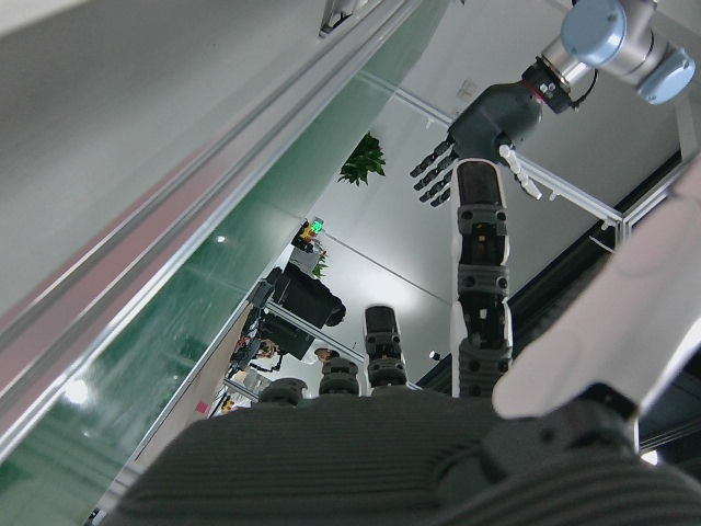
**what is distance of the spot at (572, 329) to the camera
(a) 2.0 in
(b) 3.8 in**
(b) 3.8 in

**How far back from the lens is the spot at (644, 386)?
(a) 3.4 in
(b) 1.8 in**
(a) 3.4 in

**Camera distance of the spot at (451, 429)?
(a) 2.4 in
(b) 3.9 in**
(b) 3.9 in

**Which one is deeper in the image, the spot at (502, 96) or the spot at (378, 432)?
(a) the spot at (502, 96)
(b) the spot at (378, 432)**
(a) the spot at (502, 96)

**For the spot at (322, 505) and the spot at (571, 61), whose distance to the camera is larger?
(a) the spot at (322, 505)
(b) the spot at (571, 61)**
(b) the spot at (571, 61)

